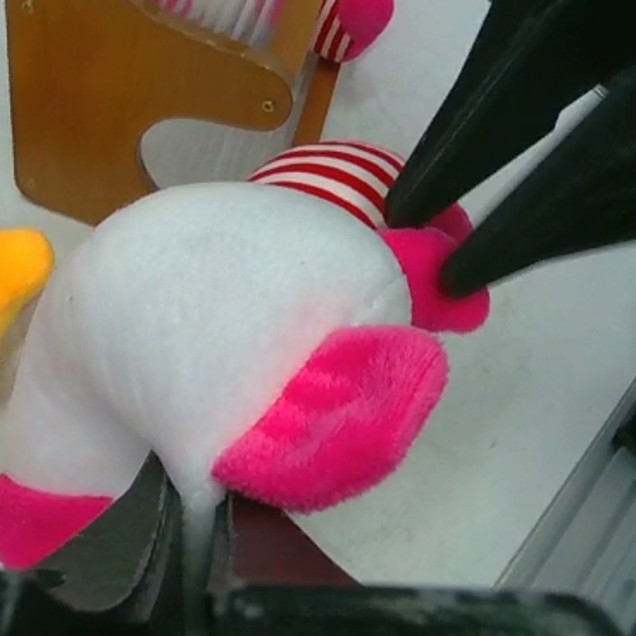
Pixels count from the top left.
**Question:** If the white-faced stuffed toy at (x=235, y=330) and the striped doll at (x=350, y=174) were lined up directly in front of the lens without changing how far each is from it, which would be at least partly hidden, the white-faced stuffed toy or the striped doll?
**Answer:** The striped doll.

**Question:** If a plate must go to the right of both the white-faced stuffed toy and the striped doll in the image, which one must it go beside, the white-faced stuffed toy or the striped doll?
**Answer:** The striped doll.

**Question:** If your gaze crosses the photo side to side and lands on the white-faced stuffed toy earlier than the striped doll, which edge is it heading toward, left or right?
**Answer:** Right.

**Question:** If an editor dragged the two together until they overlapped, respecting occlusion by depth, which of the striped doll or the white-faced stuffed toy would stay fully visible?
**Answer:** The white-faced stuffed toy.

**Question:** In a NumPy image array indexed as img[row, col] with row 0 at the top, is the row index of the white-faced stuffed toy smaller than that of the striped doll?
**Answer:** No.

